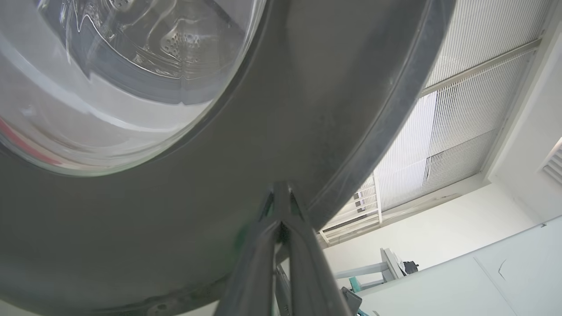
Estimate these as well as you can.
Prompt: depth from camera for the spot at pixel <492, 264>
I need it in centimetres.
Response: It's about 99.3 centimetres away.

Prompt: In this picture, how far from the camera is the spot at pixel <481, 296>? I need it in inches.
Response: Somewhere near 37.2 inches.

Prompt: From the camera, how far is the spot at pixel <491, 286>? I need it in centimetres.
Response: Estimated at 95.1 centimetres.

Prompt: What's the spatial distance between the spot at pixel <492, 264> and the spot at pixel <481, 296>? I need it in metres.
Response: The distance is about 0.162 metres.

